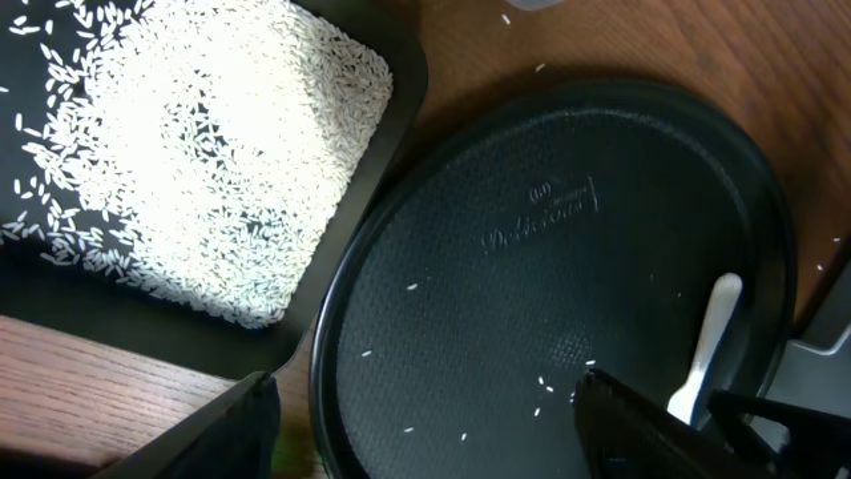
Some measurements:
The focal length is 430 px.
In 3D, how far are the fingertips from the rice near [217, 170]? Measure in centimetres. No need to be exact.
Answer: 17 cm
how far forward must the claw go to be level with the black tray near [60, 298]
Measure in centimetres. No need to be exact.
Answer: 10 cm
How much left-right adjustment before the fingers are lined up with the black tray near [60, 298]? Measure in centimetres. No need to be exact.
Answer: Left: 17 cm
